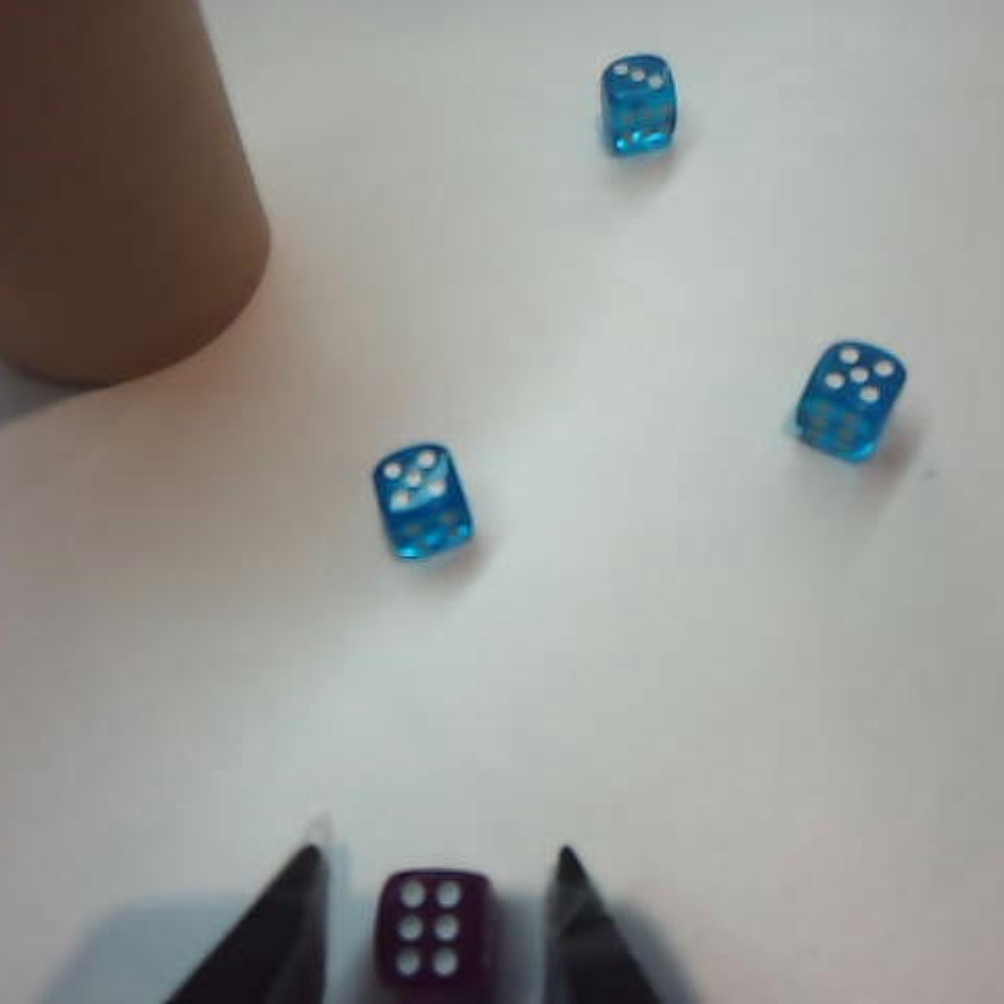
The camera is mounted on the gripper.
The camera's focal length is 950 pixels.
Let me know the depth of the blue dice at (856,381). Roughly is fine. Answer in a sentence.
The blue dice at (856,381) appears at a camera distance of 0.13 m.

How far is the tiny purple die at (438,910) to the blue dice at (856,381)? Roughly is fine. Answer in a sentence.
The real-world distance between the tiny purple die at (438,910) and the blue dice at (856,381) is approximately 0.09 m.

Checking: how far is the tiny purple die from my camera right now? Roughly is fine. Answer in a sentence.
The tiny purple die is at a depth of 0.11 m.

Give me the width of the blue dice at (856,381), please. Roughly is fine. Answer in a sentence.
In reality, the blue dice at (856,381) is 0.01 m wide.

